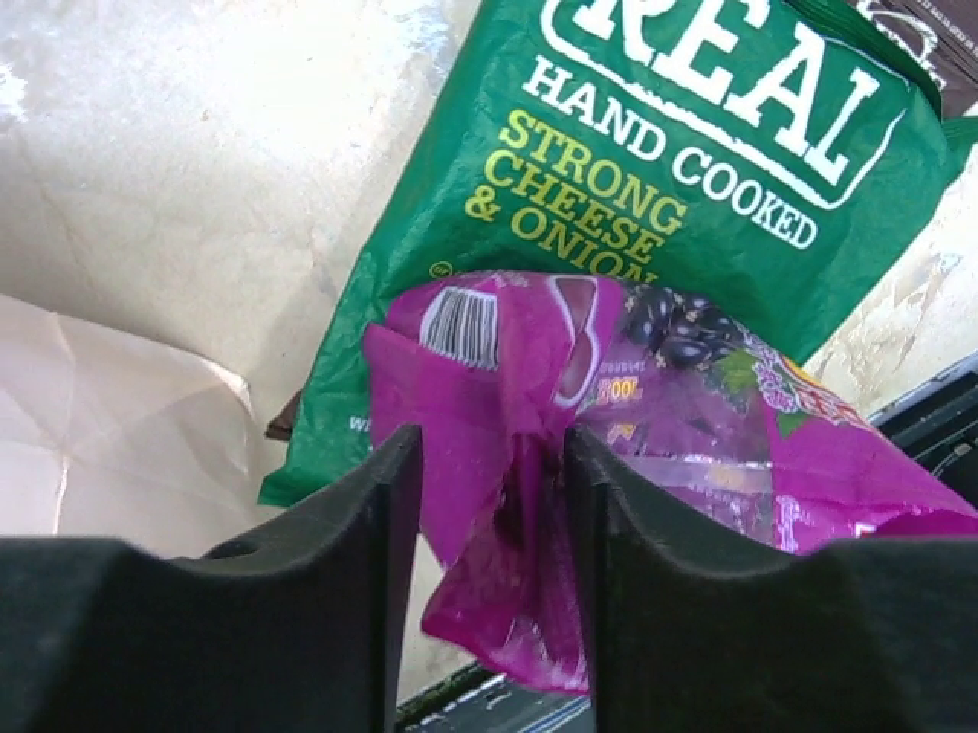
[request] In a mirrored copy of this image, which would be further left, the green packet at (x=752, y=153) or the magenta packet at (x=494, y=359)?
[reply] the green packet
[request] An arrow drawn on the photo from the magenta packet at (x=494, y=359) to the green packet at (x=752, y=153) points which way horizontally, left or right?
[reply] right
